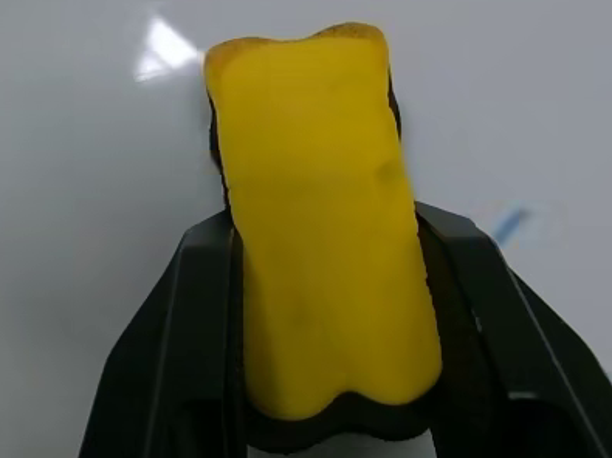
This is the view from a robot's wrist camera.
1. Which one is more in the foreground, the drawings seen at (510, 222) or pixel (329, 184)?
[A] pixel (329, 184) [B] the drawings seen at (510, 222)
[A]
2. Depth estimate for pixel (312, 378), please.
[A] 0.392m [B] 0.037m [C] 0.179m [D] 0.082m
[D]
3. From this vantage point, how far off is pixel (301, 99)?
[A] 0.097m [B] 0.062m [C] 0.025m [D] 0.039m
[A]
4. From this vantage point, how far off is pixel (431, 231)?
[A] 0.089m [B] 0.192m [C] 0.412m
[A]
5. How far off is pixel (425, 355) from whoever took this picture?
[A] 0.083m [B] 0.043m
[A]
6. What is the distance between the camera and pixel (516, 243)?
[A] 0.257m [B] 0.128m [C] 0.032m [D] 0.064m
[B]
7. Guess how far pixel (295, 208) is from the lens.
[A] 0.050m [B] 0.157m [C] 0.089m
[C]
